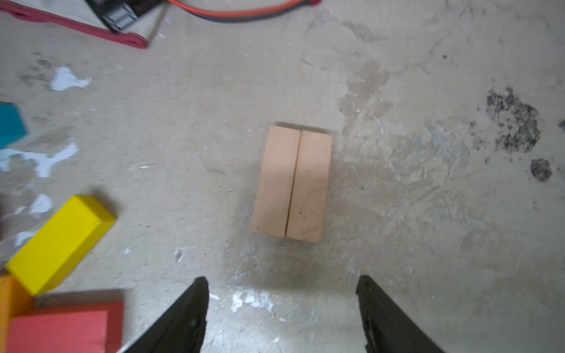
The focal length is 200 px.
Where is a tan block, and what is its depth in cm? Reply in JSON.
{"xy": [305, 228], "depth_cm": 13.9}
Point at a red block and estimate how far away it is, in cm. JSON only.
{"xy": [73, 329], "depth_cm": 12.6}
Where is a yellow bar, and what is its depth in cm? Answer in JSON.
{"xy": [48, 258], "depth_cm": 13.1}
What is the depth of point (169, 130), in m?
0.163
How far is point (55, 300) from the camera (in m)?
0.141
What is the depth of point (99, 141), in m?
0.160
